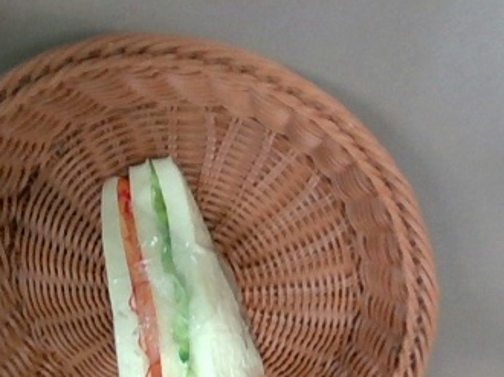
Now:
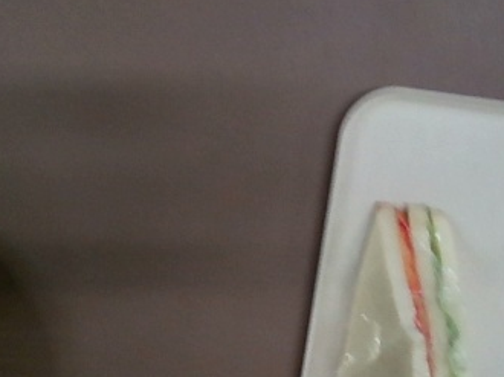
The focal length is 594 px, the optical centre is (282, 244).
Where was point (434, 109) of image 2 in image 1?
out of view
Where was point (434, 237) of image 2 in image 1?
out of view
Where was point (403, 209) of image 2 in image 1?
out of view
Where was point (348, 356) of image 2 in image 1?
out of view
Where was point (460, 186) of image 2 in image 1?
out of view
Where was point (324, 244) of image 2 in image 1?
out of view
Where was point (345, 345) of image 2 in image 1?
out of view
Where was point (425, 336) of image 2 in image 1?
out of view
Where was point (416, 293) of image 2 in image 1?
out of view
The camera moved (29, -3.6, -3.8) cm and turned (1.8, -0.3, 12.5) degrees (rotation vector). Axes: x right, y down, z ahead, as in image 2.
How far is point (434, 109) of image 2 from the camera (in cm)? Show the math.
In image 1: out of view, so can't triangulate
Depth by eye ≈ 36.6 cm
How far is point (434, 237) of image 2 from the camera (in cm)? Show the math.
In image 1: out of view, so can't triangulate
Depth by eye ≈ 39.1 cm
